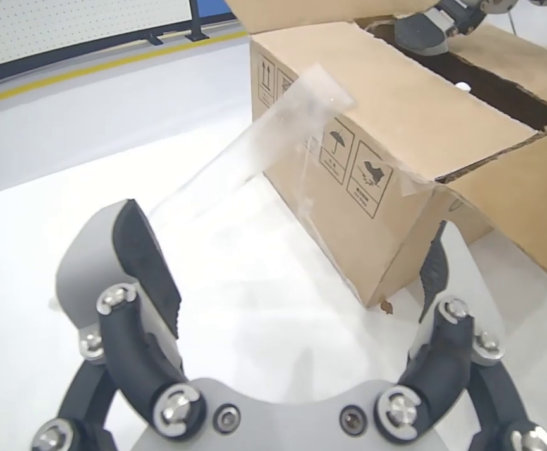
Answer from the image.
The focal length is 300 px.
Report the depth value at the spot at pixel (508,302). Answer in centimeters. 28.5cm
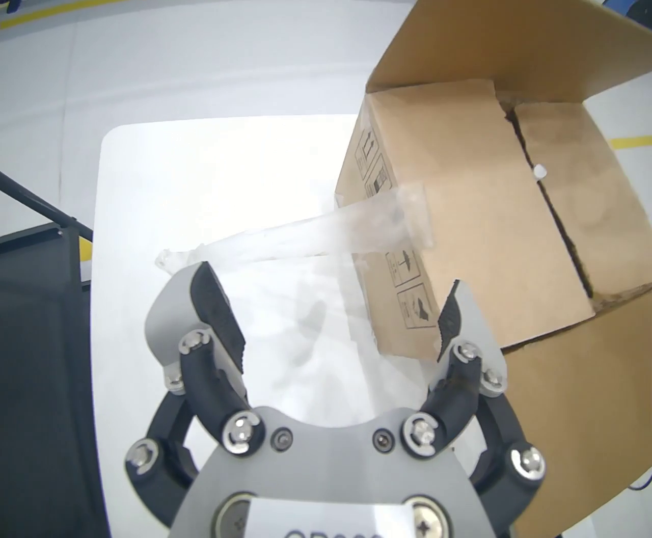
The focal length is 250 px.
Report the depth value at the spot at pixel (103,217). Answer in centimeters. 29.9cm
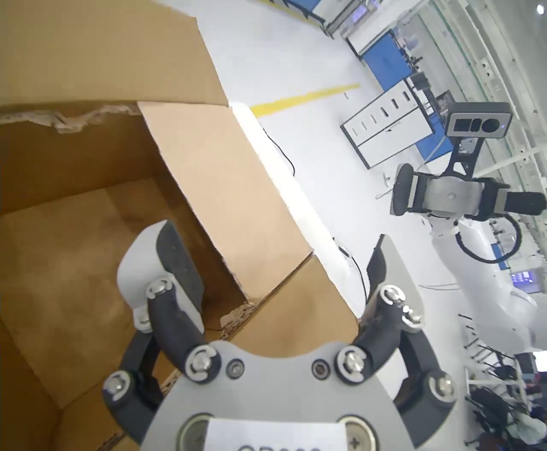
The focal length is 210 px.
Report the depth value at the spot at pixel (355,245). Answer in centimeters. 200.6cm
